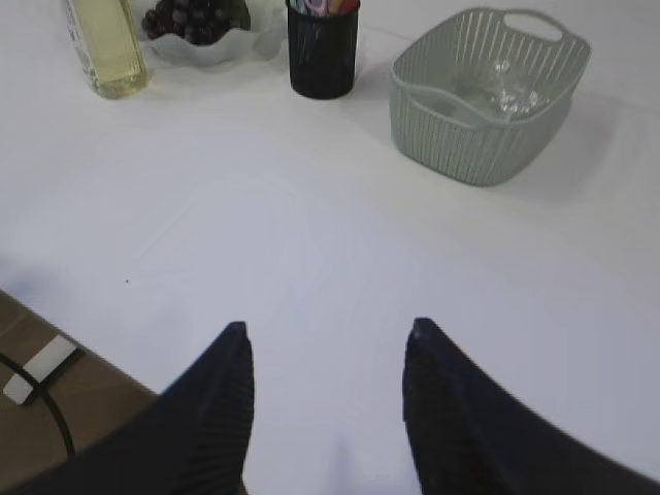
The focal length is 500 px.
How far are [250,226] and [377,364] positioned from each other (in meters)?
0.175

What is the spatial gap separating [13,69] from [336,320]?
21.07 inches

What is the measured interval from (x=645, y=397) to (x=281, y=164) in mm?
370

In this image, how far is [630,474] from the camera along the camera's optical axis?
6.3 cm

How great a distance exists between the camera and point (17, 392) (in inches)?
43.01

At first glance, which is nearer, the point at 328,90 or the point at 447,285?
the point at 447,285

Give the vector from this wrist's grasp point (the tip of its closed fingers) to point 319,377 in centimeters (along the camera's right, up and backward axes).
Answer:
(-0.8, -8.3, -24.6)

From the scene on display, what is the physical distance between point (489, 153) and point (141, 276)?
1.061ft

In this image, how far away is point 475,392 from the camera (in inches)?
3.34

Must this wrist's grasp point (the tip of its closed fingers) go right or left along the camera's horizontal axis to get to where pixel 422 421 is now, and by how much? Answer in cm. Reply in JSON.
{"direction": "right", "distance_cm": 2.0}

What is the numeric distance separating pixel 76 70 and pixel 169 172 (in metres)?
0.241

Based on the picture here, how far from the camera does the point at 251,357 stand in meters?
0.111

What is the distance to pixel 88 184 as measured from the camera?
1.638 ft

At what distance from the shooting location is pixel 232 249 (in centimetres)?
44.7

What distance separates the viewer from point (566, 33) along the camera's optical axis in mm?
543

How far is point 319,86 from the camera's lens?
0.593 meters

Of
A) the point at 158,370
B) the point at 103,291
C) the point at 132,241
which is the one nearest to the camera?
the point at 158,370

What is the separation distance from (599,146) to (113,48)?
1.784 ft

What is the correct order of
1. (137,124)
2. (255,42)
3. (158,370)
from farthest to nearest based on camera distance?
(255,42)
(137,124)
(158,370)

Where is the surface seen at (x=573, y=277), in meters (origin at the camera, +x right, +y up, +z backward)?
(0.206, -0.043, -0.434)

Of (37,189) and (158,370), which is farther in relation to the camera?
(37,189)

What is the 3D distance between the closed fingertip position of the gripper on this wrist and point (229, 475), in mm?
38

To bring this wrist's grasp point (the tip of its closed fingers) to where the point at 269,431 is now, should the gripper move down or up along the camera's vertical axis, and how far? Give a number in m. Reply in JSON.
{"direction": "down", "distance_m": 0.111}

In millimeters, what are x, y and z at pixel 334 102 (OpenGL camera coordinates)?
(4, 149, -602)

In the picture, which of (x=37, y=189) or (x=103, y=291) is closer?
(x=103, y=291)

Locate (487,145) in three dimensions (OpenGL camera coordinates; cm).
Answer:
(14.0, 7.4, -45.5)

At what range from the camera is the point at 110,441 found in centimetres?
7.2
